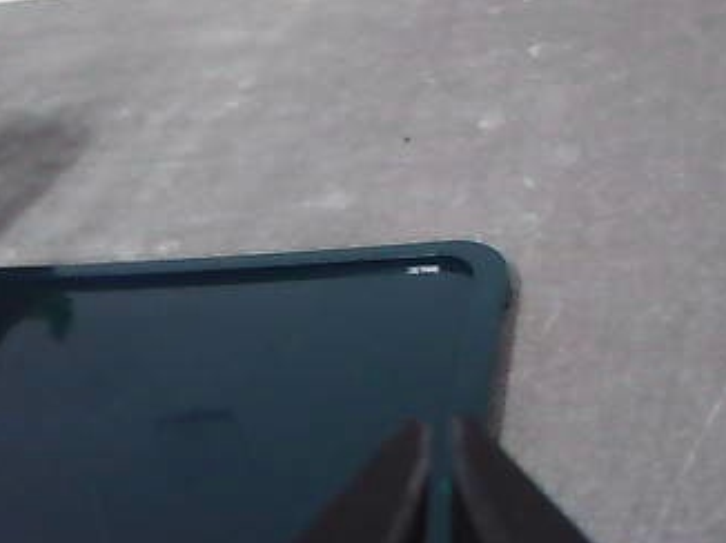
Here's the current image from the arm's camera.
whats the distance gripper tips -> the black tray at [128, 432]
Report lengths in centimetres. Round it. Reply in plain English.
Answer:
The straight-line distance between the gripper tips and the black tray at [128, 432] is 23 cm.
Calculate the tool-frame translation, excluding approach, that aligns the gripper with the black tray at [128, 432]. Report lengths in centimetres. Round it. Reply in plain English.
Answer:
The alignment correction needed for the black tray at [128, 432] in the gripper's frame is 10 cm left and 11 cm down.
